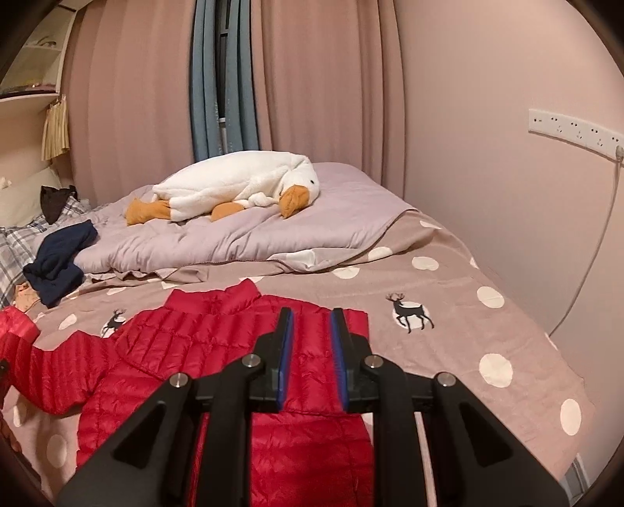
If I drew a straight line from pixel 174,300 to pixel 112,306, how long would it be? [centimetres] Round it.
22 cm
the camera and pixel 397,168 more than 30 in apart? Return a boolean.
true
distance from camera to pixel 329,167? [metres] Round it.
1.13 m
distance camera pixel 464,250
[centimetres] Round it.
57 cm
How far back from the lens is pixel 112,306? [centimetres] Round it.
42 cm
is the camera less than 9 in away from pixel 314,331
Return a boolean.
false
